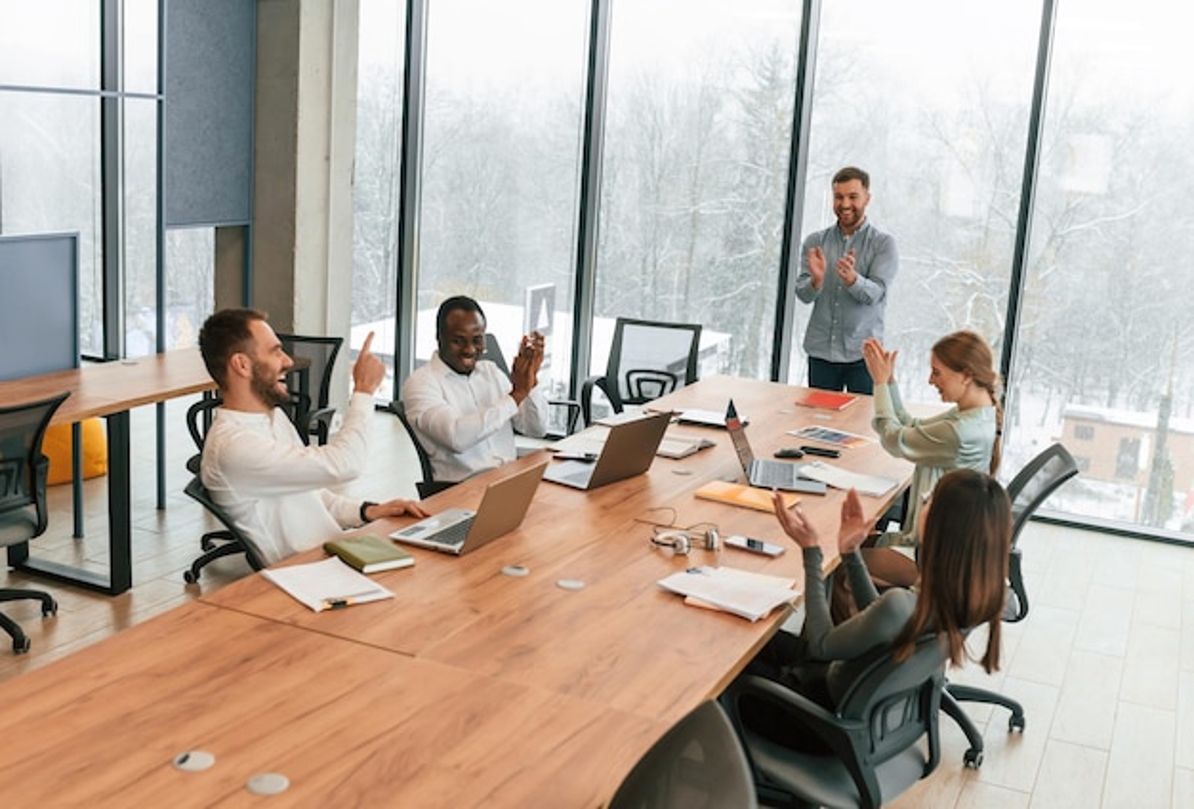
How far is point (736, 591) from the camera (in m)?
3.531
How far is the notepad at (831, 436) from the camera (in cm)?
556.2
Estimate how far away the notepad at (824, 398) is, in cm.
637.9
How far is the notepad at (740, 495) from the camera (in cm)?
453.1
